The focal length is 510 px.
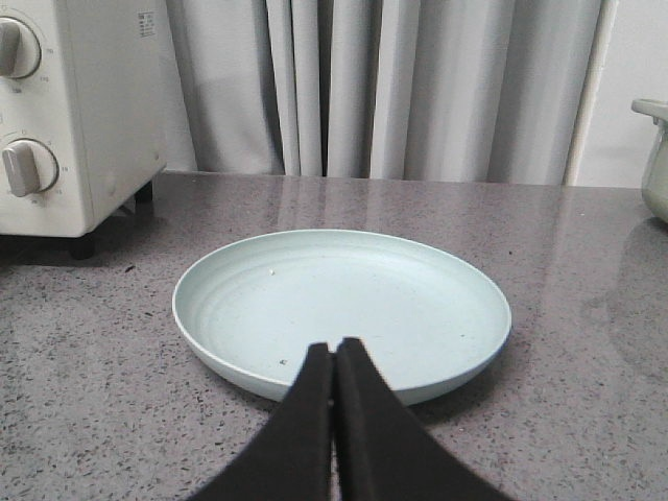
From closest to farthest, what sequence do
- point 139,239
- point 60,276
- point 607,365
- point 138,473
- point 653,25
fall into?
point 138,473, point 607,365, point 60,276, point 139,239, point 653,25

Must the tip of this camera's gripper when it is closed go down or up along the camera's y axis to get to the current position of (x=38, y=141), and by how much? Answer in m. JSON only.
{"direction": "up", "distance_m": 0.096}

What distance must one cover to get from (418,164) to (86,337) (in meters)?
0.510

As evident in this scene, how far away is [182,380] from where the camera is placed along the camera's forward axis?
0.879 ft

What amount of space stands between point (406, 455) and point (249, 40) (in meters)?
0.630

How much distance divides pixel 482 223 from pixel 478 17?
0.270 meters

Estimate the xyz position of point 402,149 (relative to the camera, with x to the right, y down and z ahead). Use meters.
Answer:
(0.086, -0.120, 0.684)

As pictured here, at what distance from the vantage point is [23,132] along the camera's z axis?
0.336 meters

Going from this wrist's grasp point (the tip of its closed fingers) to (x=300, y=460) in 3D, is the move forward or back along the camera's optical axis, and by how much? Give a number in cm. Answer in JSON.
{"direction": "back", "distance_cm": 4.8}

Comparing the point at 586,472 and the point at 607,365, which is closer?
the point at 586,472

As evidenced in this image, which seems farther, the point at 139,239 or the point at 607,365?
the point at 139,239

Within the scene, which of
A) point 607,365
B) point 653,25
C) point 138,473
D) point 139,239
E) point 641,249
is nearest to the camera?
point 138,473

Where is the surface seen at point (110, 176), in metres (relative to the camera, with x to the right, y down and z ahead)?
(-0.177, -0.049, 0.399)

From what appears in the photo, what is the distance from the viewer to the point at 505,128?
69.4 centimetres

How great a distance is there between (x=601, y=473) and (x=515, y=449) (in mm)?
36

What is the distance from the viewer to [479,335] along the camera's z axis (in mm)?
305

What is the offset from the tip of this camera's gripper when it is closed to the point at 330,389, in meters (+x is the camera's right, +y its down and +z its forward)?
(-0.002, -0.005, -0.027)

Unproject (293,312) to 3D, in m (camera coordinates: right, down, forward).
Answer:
(-0.029, 0.047, 0.329)

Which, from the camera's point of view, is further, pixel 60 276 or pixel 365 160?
pixel 365 160

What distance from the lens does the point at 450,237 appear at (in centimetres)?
48.6

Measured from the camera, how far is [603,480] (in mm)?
220

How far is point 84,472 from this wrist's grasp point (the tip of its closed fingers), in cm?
15.4

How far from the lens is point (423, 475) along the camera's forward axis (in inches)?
2.56

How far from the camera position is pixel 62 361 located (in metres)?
0.277

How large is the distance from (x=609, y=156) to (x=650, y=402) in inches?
19.28

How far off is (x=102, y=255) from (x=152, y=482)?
0.241 m

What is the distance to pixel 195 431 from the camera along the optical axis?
235mm
